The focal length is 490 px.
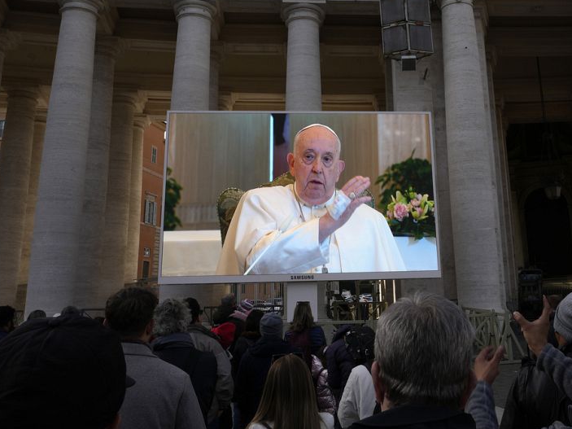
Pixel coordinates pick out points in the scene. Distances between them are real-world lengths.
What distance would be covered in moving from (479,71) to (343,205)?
6.56 m

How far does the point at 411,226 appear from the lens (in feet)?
41.3

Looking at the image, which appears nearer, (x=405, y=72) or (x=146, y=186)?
(x=405, y=72)

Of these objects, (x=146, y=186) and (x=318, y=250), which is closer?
(x=318, y=250)

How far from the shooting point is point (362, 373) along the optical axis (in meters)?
3.78

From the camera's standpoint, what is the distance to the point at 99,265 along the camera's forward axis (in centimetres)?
1885

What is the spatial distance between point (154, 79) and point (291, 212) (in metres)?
14.0

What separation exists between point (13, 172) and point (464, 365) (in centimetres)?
2310

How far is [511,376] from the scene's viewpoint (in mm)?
9324

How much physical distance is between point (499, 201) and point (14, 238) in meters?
19.3

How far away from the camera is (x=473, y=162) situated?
559 inches

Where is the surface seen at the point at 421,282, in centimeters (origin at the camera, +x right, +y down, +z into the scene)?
(415, 207, 1513)

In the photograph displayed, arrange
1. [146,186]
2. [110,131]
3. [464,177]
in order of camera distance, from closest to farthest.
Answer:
[464,177] → [110,131] → [146,186]

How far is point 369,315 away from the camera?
1576cm

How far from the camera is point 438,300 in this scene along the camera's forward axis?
176 centimetres

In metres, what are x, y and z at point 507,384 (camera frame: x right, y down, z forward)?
(3.84, 2.95, 8.56)

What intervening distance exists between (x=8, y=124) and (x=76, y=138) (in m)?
9.15

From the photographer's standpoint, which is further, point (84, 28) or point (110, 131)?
point (110, 131)

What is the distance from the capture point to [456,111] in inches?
576

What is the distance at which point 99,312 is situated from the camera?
18.1 m

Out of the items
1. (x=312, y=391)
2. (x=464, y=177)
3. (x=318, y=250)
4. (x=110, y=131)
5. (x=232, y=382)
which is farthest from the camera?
(x=110, y=131)

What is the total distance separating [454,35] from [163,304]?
1417 centimetres

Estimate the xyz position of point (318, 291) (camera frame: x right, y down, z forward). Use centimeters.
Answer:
(98, 234, 1489)
